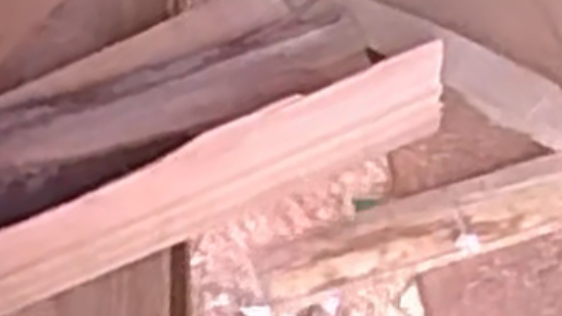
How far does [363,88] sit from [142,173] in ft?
0.472

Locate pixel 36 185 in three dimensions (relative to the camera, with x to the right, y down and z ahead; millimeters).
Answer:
(-148, 16, 807)

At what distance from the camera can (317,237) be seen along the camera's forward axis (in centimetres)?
78.0

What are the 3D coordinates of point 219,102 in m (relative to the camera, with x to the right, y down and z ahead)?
(-0.039, -0.035, 0.833)

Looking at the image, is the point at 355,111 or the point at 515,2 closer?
the point at 355,111

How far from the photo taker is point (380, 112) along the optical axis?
2.672ft

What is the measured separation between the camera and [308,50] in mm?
873

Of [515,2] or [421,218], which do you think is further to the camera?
[515,2]

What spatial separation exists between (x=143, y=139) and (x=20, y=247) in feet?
0.358

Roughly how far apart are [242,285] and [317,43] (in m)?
0.743

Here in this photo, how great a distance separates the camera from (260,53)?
2.840ft

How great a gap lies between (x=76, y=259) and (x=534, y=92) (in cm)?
30.7

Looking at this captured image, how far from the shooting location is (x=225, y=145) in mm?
777

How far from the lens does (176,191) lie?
30.78 inches

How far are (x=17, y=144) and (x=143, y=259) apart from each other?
0.109 meters

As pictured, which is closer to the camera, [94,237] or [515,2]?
[94,237]

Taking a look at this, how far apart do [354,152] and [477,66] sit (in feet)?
0.338

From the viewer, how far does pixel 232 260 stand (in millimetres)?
1579

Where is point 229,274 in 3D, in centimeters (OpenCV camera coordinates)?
(-6.1, 13.8, 157.5)

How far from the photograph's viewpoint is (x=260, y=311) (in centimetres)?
154.2

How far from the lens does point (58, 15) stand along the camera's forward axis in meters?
0.970
